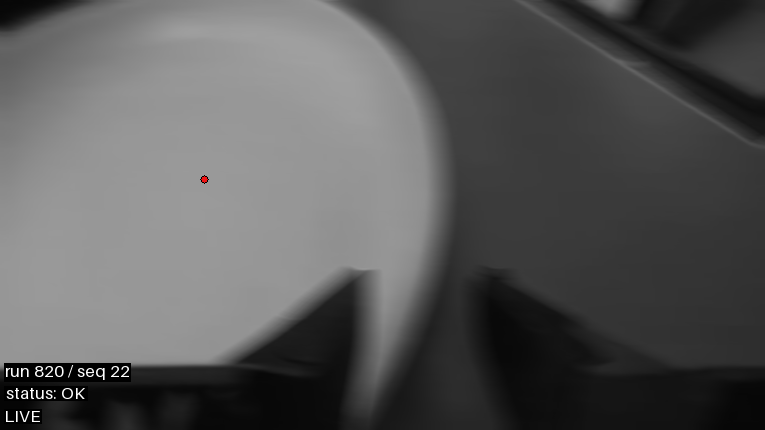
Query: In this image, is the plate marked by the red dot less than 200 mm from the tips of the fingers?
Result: yep
